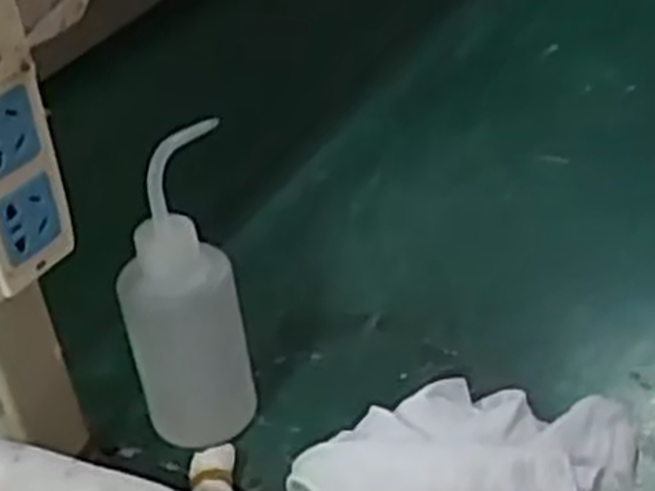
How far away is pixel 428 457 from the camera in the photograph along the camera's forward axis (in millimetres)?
501

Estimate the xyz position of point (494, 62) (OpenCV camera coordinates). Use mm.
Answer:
(160, -175, 993)

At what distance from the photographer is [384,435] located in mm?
528

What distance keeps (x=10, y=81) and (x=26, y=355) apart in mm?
152

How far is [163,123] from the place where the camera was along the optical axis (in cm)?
159.2

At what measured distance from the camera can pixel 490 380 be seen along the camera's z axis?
2.028 ft

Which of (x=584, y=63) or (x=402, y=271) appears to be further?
(x=584, y=63)

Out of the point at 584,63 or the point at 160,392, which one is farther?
the point at 584,63

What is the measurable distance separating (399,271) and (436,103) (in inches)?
9.51

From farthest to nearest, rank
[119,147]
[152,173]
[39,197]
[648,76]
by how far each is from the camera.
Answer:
[119,147] > [648,76] > [152,173] > [39,197]

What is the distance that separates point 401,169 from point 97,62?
71.4 centimetres

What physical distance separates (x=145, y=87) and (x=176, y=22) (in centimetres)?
12.8

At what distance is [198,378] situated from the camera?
581mm

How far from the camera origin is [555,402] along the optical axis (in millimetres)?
601

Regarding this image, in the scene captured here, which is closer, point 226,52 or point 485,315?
point 485,315

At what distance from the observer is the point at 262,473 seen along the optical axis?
0.575 meters

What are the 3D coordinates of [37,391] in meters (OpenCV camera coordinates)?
(-0.147, 0.074, 0.546)

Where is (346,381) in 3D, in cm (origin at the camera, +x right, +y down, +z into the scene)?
(1.1, 8.2, 63.6)

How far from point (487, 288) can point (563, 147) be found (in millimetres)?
196

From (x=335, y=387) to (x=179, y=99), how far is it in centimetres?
103.6

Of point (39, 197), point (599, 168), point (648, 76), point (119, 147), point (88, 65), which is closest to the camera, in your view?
point (39, 197)

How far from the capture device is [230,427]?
1.996ft

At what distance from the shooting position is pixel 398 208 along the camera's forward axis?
0.777 metres
